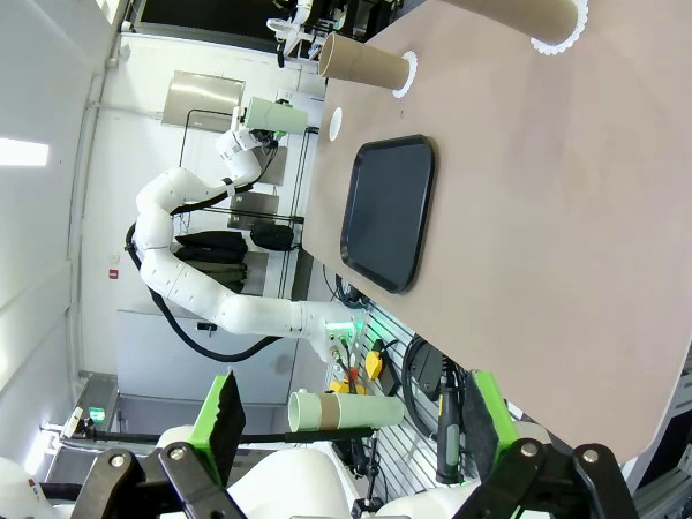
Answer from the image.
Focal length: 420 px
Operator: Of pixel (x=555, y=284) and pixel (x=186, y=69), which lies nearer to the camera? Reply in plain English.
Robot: Comparing pixel (x=555, y=284) with pixel (x=186, y=69), the nearer to the camera is pixel (x=555, y=284).
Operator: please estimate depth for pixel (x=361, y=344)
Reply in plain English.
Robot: Seen from the camera, pixel (x=361, y=344) lies at a depth of 112.4cm.
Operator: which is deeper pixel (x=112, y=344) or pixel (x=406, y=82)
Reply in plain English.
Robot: In this photo, of pixel (x=112, y=344) and pixel (x=406, y=82), the more distant one is pixel (x=112, y=344).
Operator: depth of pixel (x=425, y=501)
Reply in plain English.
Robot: The distance between the camera and pixel (x=425, y=501) comes out to 43.6cm.
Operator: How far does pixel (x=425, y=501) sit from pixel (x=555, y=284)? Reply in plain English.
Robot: Going straight from pixel (x=555, y=284) to pixel (x=425, y=501) covers 29.6cm.
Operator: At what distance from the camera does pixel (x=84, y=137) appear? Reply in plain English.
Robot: From the viewpoint of this photo, pixel (x=84, y=137) is 373.8cm away.
